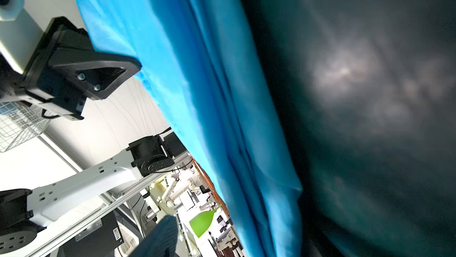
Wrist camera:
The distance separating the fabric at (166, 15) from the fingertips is 9.3 cm.
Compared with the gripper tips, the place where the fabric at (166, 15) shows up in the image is higher.
